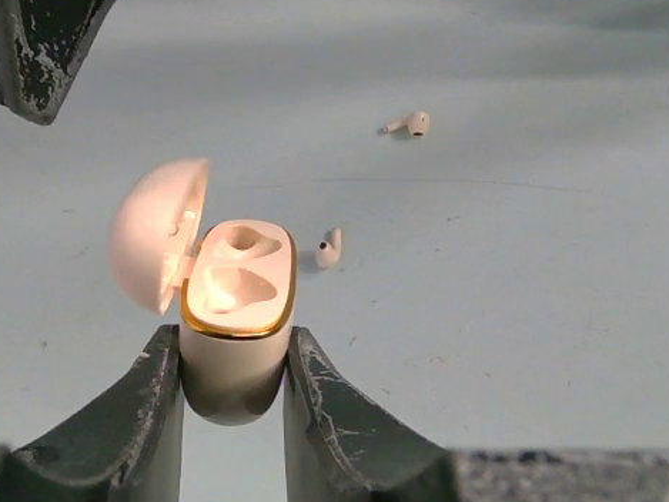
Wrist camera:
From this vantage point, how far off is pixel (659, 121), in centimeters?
46.0 centimeters
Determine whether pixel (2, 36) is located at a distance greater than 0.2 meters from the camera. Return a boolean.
false
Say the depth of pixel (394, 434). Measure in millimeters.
86 millimeters
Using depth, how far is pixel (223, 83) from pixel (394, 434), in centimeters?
44.4 centimeters
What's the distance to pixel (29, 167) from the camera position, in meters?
0.463 meters
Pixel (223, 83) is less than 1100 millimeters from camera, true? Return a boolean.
true
